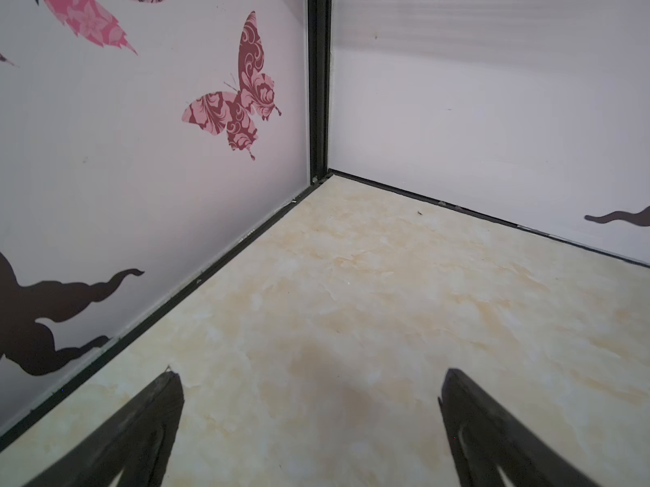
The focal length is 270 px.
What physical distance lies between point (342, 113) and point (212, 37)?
276 mm

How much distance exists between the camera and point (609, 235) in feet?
1.402

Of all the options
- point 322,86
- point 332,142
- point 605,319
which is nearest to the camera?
point 605,319

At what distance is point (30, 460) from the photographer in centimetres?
20.6

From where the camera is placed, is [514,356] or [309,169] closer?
[514,356]

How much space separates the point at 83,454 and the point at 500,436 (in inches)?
3.85

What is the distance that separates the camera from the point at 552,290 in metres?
0.355

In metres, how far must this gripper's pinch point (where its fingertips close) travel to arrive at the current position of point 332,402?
0.177

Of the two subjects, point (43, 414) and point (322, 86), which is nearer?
point (43, 414)

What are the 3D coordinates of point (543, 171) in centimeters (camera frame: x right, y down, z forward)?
(32.7, -10.2, 43.1)

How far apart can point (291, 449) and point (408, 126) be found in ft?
1.548

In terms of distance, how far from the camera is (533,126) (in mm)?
410

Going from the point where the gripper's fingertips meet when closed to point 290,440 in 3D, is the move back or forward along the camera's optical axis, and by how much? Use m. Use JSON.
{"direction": "forward", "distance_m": 0.131}

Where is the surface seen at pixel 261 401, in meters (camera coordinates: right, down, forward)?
(-0.059, 0.134, 0.247)

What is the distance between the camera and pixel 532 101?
39.6cm

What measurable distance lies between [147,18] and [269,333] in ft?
1.065

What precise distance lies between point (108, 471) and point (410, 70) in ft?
1.727

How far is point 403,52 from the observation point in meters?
0.434

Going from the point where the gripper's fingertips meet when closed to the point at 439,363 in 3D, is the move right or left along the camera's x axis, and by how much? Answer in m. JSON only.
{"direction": "right", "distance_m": 0.118}

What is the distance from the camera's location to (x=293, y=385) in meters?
0.260

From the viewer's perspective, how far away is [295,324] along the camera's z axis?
307 mm

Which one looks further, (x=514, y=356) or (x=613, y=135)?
(x=613, y=135)

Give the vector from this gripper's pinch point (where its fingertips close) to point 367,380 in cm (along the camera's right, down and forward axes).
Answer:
(4.6, 7.5, 17.0)

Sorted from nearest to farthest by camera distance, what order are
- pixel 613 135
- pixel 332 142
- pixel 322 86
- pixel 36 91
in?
pixel 36 91 < pixel 613 135 < pixel 322 86 < pixel 332 142

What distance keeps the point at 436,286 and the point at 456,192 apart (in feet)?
0.736

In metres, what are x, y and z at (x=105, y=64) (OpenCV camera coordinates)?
(-0.206, -0.157, 0.235)

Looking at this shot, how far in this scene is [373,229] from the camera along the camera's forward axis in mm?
433
